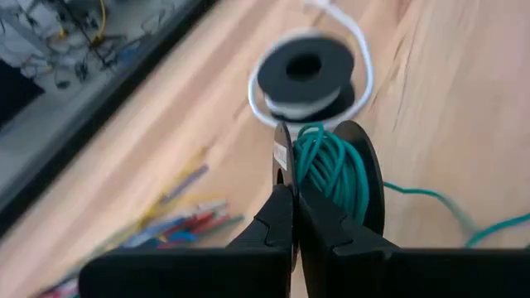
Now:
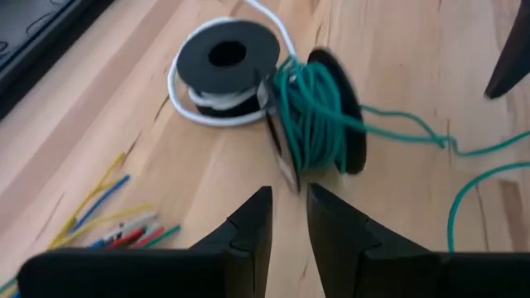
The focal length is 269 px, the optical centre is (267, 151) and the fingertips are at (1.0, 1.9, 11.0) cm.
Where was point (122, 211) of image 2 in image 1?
[201, 195]
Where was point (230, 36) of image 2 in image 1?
[308, 50]
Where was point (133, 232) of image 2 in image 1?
[206, 215]
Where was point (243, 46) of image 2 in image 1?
[318, 61]
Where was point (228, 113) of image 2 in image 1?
[299, 121]
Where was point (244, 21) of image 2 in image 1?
[322, 37]
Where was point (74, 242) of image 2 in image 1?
[163, 213]
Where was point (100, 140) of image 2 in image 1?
[189, 131]
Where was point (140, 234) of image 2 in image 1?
[210, 218]
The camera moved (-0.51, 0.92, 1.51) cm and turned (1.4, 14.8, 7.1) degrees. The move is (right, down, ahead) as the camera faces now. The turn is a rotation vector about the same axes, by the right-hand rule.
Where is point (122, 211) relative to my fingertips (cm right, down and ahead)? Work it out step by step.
In image 1: (201, 195)
Lens distortion: small
Corrected for the turn = (201, 195) rotated by (-1.4, -14.8, -7.1) degrees = (127, 220)
Parallax in y = 220 - 211 = 9 px, too small to triangulate
Depth by eye ≈ 16.3 cm
Right of the camera = (x - centre x) * depth / focal length = (122 - 267) * 16.3 / 269 = -8.8 cm
Down from the camera = (y - centre y) * depth / focal length = (211 - 151) * 16.3 / 269 = 3.6 cm
From the fingertips = (right, down, depth) - fingertips = (-8.8, 3.6, 16.3) - (1.0, 1.9, 11.0) = (-9.8, 1.7, 5.3) cm
Between the fingers? no
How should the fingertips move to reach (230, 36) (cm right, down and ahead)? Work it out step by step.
In image 1: (308, 50)
Lens distortion: small
Corrected for the turn = (308, 50) rotated by (-1.4, -14.8, -7.1) degrees = (226, 57)
Parallax in y = 57 - 36 = 21 px
Pixels from centre = 57 - 151 = -94 px
Depth = (focal length * move down - pixels from centre * move ahead) / parallax = (269 * 0.92 - (-94) * 1.51) / 21 = (247.48 - (-141.94)) / 21 = 389.42 / 21 = 18.5 cm
Right of the camera = (x - centre x) * depth / focal length = (230 - 267) * 18.5 / 269 = -2.5 cm
Down from the camera = (y - centre y) * depth / focal length = (36 - 151) * 18.5 / 269 = -7.9 cm
From the fingertips = (right, down, depth) - fingertips = (-2.5, -7.9, 18.5) - (1.0, 1.9, 11.0) = (-3.5, -9.8, 7.5) cm
Between the fingers? no
